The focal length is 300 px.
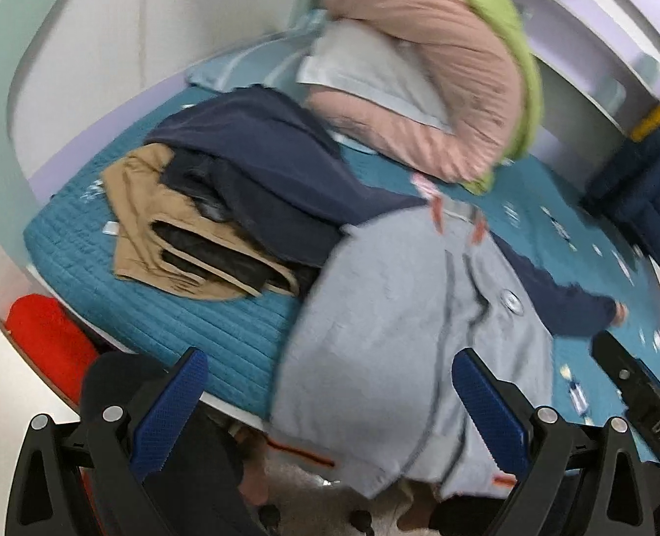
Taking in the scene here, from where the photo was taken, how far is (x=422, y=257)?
491 millimetres

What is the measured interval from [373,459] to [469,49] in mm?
717

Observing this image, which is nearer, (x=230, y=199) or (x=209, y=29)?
(x=230, y=199)

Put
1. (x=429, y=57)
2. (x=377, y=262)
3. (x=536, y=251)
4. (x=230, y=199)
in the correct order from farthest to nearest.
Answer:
(x=536, y=251) → (x=429, y=57) → (x=377, y=262) → (x=230, y=199)

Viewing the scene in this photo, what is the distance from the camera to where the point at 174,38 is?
455 millimetres

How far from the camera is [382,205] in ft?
1.673

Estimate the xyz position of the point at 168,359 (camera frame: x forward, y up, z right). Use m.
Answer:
(0.305, -0.107, -0.189)

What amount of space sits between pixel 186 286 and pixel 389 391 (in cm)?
28.3

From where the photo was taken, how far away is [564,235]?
2.403 ft

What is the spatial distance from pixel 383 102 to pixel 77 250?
623 millimetres

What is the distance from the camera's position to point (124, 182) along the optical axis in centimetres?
34.2

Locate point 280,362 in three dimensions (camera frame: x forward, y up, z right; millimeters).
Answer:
(344, -112, -59)

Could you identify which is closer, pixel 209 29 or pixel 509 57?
pixel 509 57

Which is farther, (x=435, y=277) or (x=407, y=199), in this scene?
(x=407, y=199)

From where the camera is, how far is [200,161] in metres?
0.338

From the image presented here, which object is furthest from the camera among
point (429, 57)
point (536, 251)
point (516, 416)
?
point (536, 251)

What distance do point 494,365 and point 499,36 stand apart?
67.5 centimetres

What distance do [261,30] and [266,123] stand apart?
668mm

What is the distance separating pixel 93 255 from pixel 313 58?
1.792ft

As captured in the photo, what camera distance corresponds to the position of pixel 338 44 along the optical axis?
20.40 inches

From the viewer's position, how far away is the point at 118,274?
0.313 metres

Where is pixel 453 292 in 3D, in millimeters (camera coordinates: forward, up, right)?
(477, -41, 207)

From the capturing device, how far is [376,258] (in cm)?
42.6
